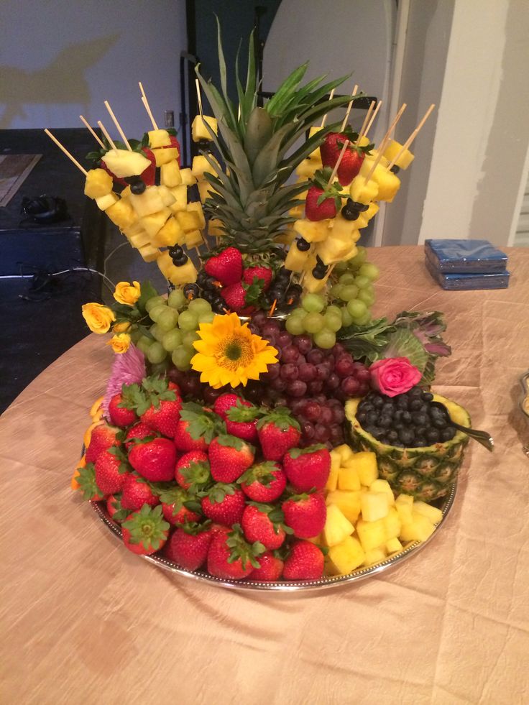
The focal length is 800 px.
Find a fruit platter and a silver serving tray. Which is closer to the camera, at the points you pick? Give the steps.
Fruit platter: at (262, 348), depth ≈ 95.3 cm
Silver serving tray: at (300, 583), depth ≈ 85.0 cm
Compare the depths: 85.0 < 95.3
Answer: silver serving tray
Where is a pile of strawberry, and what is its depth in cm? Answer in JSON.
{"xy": [210, 483], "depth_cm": 88.3}
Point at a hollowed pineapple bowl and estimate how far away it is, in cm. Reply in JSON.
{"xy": [415, 461], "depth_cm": 92.8}
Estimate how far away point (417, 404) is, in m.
0.961
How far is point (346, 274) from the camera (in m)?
1.139
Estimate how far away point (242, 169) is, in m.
1.002
